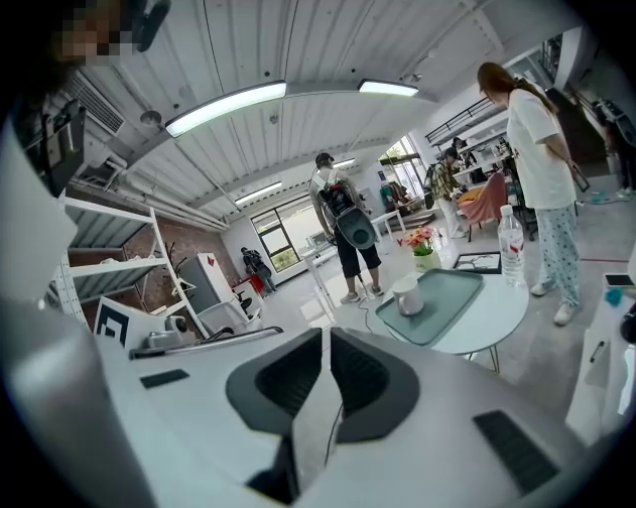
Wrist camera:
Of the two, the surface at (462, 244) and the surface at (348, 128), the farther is the surface at (348, 128).
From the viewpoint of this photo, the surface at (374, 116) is 8.1ft away.
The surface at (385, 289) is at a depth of 6.1ft.
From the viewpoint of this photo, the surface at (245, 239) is 14.8ft away.
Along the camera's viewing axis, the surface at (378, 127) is 9.6ft out.
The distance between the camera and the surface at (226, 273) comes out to 12.5ft.
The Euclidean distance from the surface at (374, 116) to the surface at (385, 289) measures 11.3ft.
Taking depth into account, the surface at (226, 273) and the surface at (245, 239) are 4.0ft apart.
